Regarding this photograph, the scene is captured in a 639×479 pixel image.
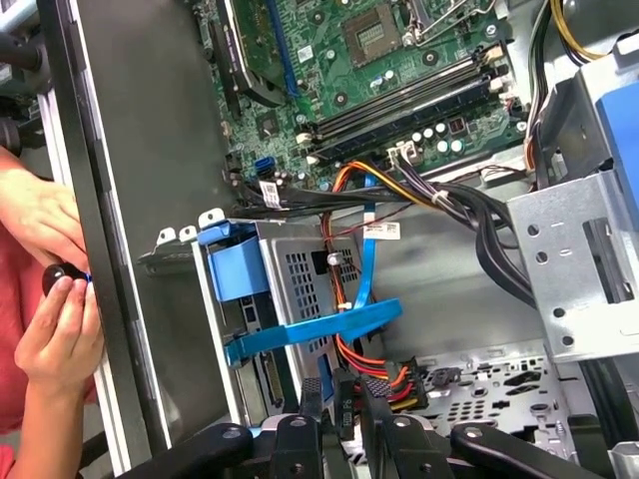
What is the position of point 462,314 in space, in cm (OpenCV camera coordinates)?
(11.4, 5.5, 31.0)

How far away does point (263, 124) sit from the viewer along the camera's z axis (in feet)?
1.185

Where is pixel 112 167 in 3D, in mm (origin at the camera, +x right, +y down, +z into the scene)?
(-122, -46, 232)

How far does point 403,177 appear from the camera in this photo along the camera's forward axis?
25.9 centimetres

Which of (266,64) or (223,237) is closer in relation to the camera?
(223,237)

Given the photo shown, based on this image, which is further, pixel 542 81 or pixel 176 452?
pixel 542 81

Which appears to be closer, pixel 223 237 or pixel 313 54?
pixel 223 237

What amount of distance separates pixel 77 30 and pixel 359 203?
0.678ft

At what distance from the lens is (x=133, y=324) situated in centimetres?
22.3

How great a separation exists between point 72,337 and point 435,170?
41.7 centimetres

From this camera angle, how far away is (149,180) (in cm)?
27.1

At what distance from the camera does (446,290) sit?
314 mm

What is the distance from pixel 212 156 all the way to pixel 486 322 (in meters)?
0.269

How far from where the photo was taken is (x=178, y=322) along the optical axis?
0.894ft

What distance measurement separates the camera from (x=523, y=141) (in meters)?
0.262

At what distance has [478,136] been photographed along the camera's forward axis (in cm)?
28.3

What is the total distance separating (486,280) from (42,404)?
1.801 ft
